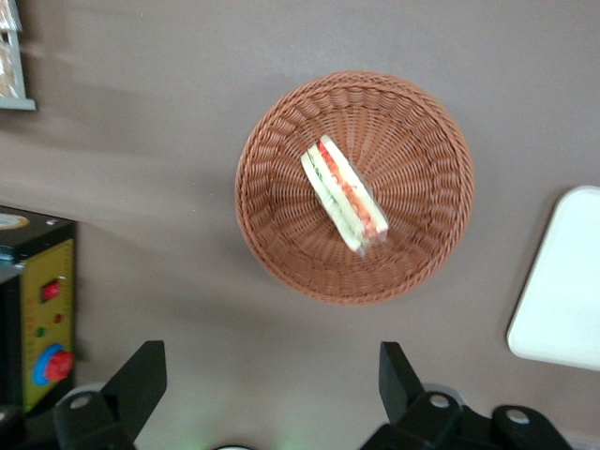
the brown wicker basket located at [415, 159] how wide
29.0 centimetres

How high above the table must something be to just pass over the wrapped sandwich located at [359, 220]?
13.1 centimetres

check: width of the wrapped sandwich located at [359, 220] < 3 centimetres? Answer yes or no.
no

